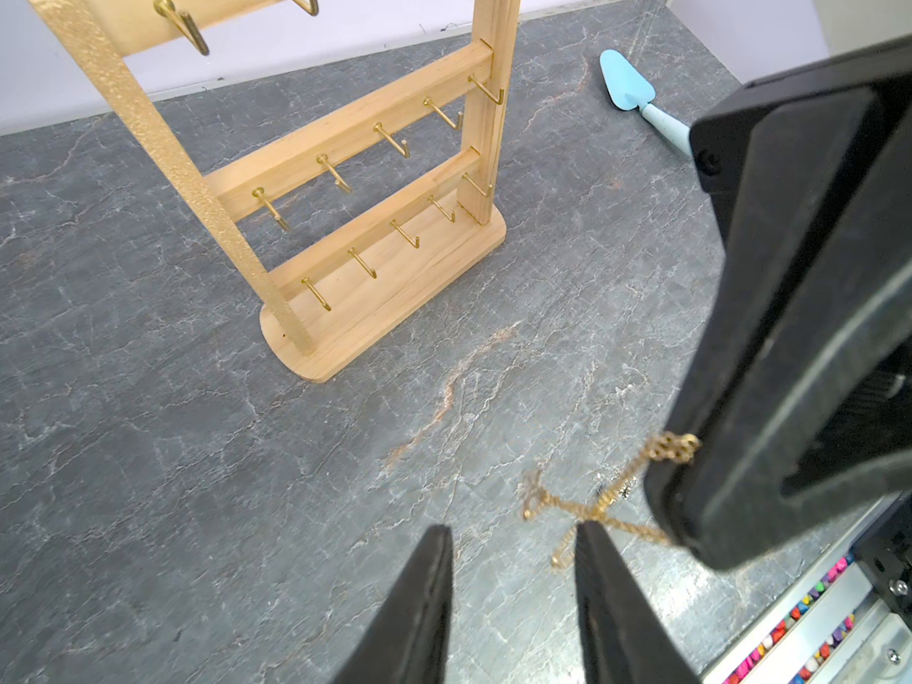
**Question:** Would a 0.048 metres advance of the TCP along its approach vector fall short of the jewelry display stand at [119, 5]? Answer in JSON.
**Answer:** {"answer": true}

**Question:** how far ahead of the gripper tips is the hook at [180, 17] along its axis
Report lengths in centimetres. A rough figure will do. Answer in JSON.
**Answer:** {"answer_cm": 12}

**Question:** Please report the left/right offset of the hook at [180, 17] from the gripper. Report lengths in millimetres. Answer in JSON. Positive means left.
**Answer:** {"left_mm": 119}

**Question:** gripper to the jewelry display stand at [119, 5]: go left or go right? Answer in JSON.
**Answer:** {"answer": "left"}

